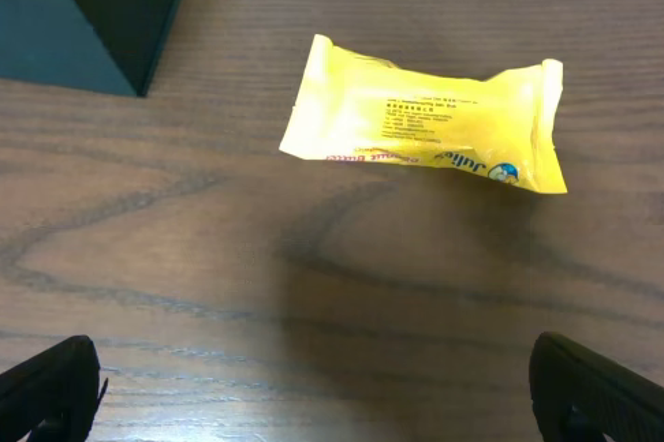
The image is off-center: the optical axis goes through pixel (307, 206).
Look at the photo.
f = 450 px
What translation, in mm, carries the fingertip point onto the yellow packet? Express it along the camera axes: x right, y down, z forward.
(34, -77, 108)

